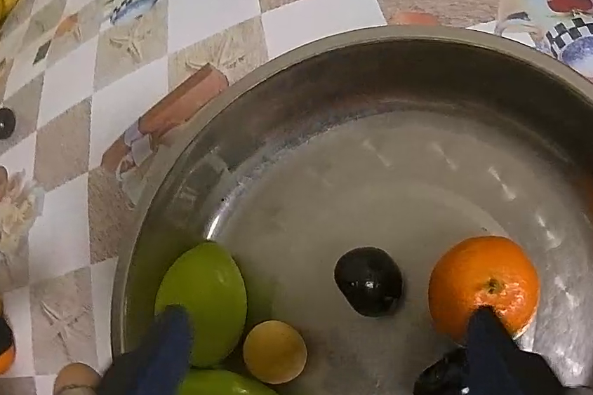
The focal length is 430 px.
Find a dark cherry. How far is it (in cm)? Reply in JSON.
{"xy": [368, 278], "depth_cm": 15.4}
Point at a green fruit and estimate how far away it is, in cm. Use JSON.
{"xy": [205, 280], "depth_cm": 16.6}
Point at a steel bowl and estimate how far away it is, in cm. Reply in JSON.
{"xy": [411, 142], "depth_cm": 18.8}
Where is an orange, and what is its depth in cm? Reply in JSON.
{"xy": [477, 271], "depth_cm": 13.2}
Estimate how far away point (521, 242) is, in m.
0.163
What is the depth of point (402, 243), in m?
0.178
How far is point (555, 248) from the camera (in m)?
0.157
